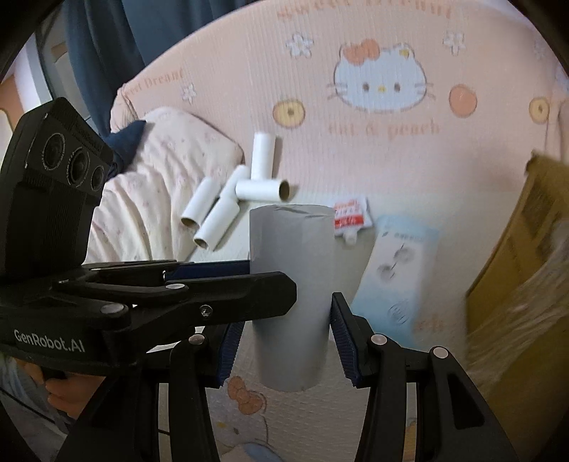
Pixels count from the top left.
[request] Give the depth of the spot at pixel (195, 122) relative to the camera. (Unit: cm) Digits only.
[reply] 43.0
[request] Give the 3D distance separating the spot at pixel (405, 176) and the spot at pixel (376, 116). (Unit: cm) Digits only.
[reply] 12.1
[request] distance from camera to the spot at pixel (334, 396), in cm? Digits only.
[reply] 17.5
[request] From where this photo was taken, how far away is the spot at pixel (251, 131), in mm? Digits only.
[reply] 432
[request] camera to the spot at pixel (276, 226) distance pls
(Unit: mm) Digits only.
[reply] 90
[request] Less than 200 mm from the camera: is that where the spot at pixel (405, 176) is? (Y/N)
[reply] N
